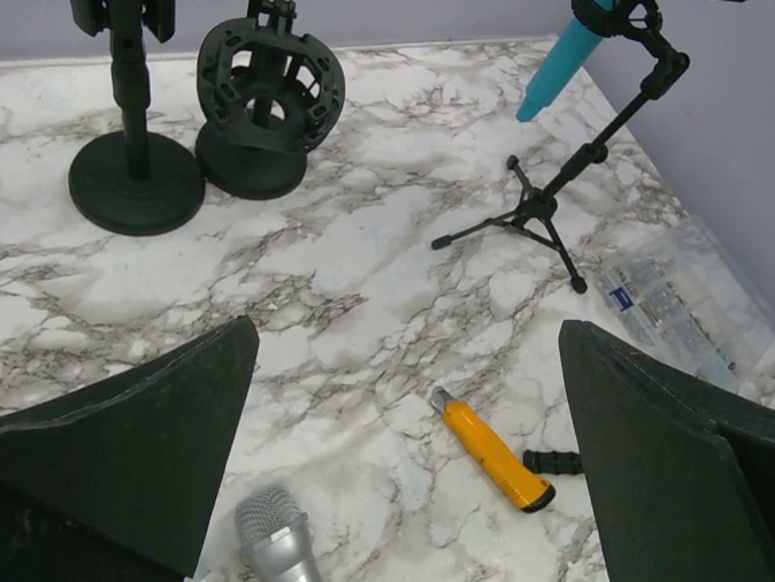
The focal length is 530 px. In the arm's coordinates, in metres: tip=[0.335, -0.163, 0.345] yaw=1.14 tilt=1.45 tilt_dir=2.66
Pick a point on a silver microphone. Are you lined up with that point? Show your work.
Silver microphone: pixel (270, 518)
Spot straight below the gripper: (272, 495)
Gap right in the image ≈ 0.001 m
Gap up in the image ≈ -0.015 m
Image right, in the arm's axes = (cos(yaw), sin(yaw)) = (cos(1.14), sin(1.14)) = (0.418, 0.909)
Image up, in the arm's axes = (-sin(yaw), cos(yaw)) = (-0.909, 0.418)
Move = gap right * image right + gap up * image up = 0.001 * (0.418, 0.909) + (-0.015) * (-0.909, 0.418) = (0.014, -0.005) m
New position = tip + move = (0.335, -0.163) + (0.014, -0.005) = (0.349, -0.168) m
Distance to move = sqrt(0.014^2 + (-0.005)^2) = 0.015 m
Lined up (within 0.02 m)? 0.015 < 0.02, so yes
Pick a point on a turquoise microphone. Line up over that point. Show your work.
Turquoise microphone: pixel (578, 40)
Spot straight below the gripper: (272, 495)
Gap right in the image ≈ 0.186 m
Gap up in the image ≈ 0.365 m
Image right, in the arm's axes = (cos(yaw), sin(yaw)) = (cos(1.14), sin(1.14)) = (0.418, 0.909)
Image up, in the arm's axes = (-sin(yaw), cos(yaw)) = (-0.909, 0.418)
Move = gap right * image right + gap up * image up = 0.186 * (0.418, 0.909) + 0.365 * (-0.909, 0.418) = (-0.254, 0.322) m
New position = tip + move = (0.335, -0.163) + (-0.254, 0.322) = (0.081, 0.159) m
Distance to move = sqrt((-0.254)^2 + 0.322^2) = 0.410 m
Lined up before moving (within 0.02 m)? 0.410 >= 0.02, so no
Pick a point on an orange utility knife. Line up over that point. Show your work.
Orange utility knife: pixel (529, 491)
Spot straight below the gripper: (272, 495)
Gap right in the image ≈ 0.226 m
Gap up in the image ≈ 0.021 m
Image right, in the arm's axes = (cos(yaw), sin(yaw)) = (cos(1.14), sin(1.14)) = (0.418, 0.909)
Image up, in the arm's axes = (-sin(yaw), cos(yaw)) = (-0.909, 0.418)
Move = gap right * image right + gap up * image up = 0.226 * (0.418, 0.909) + 0.021 * (-0.909, 0.418) = (0.075, 0.214) m
New position = tip + move = (0.335, -0.163) + (0.075, 0.214) = (0.410, 0.051) m
Distance to move = sqrt(0.075^2 + 0.214^2) = 0.227 m
Lined up before moving (within 0.02 m)? 0.227 >= 0.02, so no
